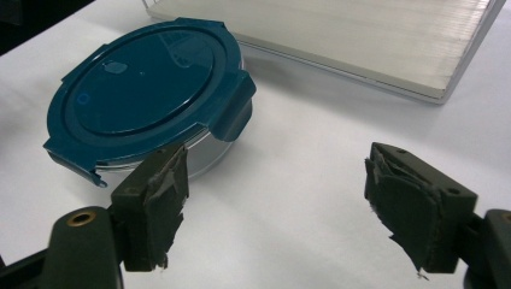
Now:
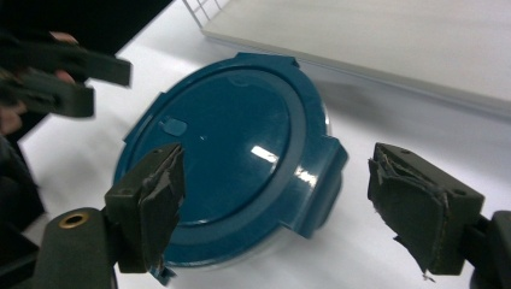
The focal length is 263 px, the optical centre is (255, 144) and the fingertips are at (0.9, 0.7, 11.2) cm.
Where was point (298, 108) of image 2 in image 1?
[221, 55]
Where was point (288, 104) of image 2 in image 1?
[214, 52]
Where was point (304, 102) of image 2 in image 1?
[226, 51]
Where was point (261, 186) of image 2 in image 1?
[185, 103]
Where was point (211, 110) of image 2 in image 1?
[151, 55]
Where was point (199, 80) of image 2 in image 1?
[143, 35]
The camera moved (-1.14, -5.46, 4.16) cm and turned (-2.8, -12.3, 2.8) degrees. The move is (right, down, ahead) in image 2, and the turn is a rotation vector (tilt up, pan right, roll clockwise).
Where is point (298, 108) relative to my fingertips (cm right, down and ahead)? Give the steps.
Same point in image 1: (221, 55)
Lens distortion: small
Corrected for the turn = (221, 55) rotated by (2.8, 12.3, -2.8) degrees = (273, 41)
Shift in y = 41 - 108 = -67 px
Pixels from centre = 41 - 144 = -103 px
Depth = (focal length * move down - pixels from centre * move ahead) / shift = (263 * (-5.46) - (-103) * 4.16) / (-67) = (-1435.98 - (-428.48)) / (-67) = -1007.5 / (-67) = 15.0 cm
Right of the camera = (x - centre x) * depth / focal length = (298 - 255) * 15.0 / 263 = 2.5 cm
Down from the camera = (y - centre y) * depth / focal length = (108 - 144) * 15.0 / 263 = -2.1 cm
Offset = (right, down, depth) - fingertips = (2.5, -2.1, 15.0) - (0.9, 0.7, 11.2) = (1.6, -2.8, 3.8) cm
Between the fingers? no
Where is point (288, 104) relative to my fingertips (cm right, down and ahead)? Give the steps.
Same point in image 1: (214, 52)
Lens distortion: small
Corrected for the turn = (214, 52) rotated by (2.8, 12.3, -2.8) degrees = (266, 39)
Shift in y = 39 - 104 = -65 px
Pixels from centre = 39 - 144 = -105 px
Depth = (focal length * move down - pixels from centre * move ahead) / shift = (263 * (-5.46) - (-105) * 4.16) / (-65) = (-1435.98 - (-436.8)) / (-65) = -999.18 / (-65) = 15.4 cm
Right of the camera = (x - centre x) * depth / focal length = (288 - 255) * 15.4 / 263 = 1.9 cm
Down from the camera = (y - centre y) * depth / focal length = (104 - 144) * 15.4 / 263 = -2.3 cm
Offset = (right, down, depth) - fingertips = (1.9, -2.3, 15.4) - (0.9, 0.7, 11.2) = (1.0, -3.0, 4.2) cm
Between the fingers? no
